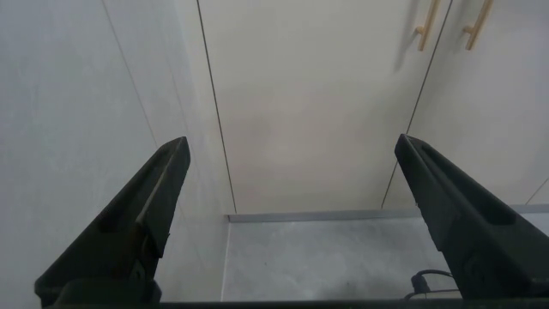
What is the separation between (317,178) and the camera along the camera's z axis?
70.2 cm

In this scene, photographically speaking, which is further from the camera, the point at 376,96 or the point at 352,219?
the point at 352,219

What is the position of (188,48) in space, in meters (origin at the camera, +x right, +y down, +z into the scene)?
(-0.148, -0.189, 0.478)

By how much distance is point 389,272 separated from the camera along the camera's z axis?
753 millimetres

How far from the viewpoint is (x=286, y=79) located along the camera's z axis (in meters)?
0.52

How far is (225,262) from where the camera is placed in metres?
0.77

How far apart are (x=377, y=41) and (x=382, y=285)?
59.9 cm

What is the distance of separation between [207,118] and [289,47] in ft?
0.71

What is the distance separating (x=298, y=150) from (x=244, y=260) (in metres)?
0.36

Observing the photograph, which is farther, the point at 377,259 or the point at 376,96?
the point at 377,259

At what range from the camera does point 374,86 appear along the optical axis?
0.53 metres

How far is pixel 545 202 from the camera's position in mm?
741

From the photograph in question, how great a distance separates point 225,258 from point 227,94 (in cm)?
46.9

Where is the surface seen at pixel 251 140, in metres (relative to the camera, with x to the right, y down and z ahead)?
(-0.049, -0.039, 0.613)

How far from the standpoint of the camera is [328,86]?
0.53 metres

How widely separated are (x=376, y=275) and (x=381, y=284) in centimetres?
2.7

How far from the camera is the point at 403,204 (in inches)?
30.75

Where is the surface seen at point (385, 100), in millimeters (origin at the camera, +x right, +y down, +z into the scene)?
(220, -113, 550)

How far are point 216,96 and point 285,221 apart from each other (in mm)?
482

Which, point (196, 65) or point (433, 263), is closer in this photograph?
point (196, 65)

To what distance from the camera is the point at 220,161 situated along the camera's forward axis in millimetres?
647
